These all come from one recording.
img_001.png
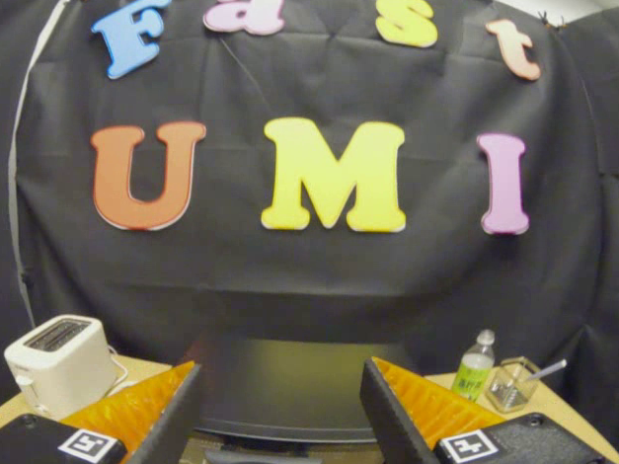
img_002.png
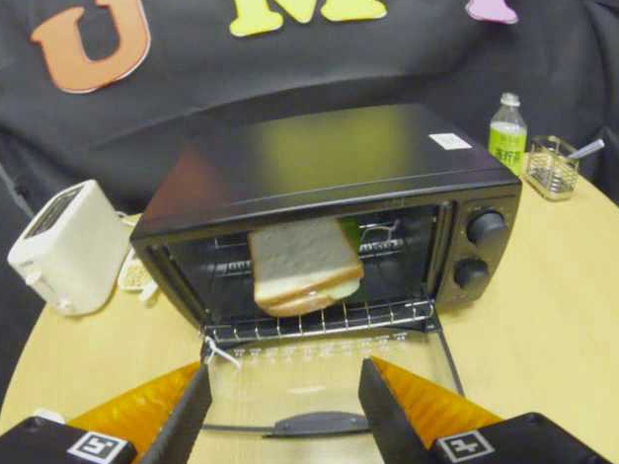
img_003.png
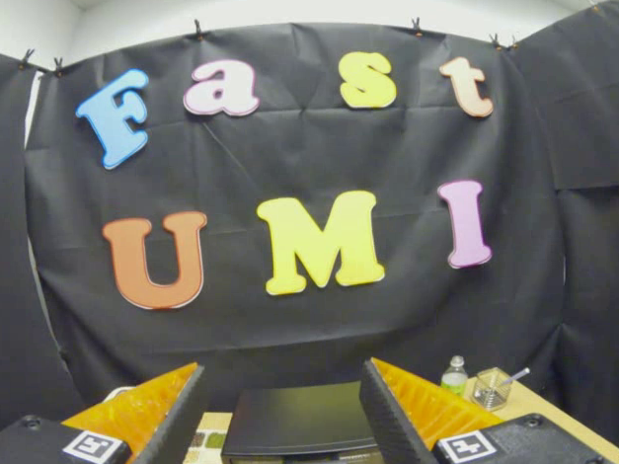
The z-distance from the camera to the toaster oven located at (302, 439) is 0.407 m.
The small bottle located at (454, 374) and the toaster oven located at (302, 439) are 0.390 m apart.
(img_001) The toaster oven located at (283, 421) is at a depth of 0.272 m.
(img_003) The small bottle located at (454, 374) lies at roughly 0.596 m from the camera.
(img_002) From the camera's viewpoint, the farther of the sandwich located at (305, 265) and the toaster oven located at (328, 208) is the sandwich.
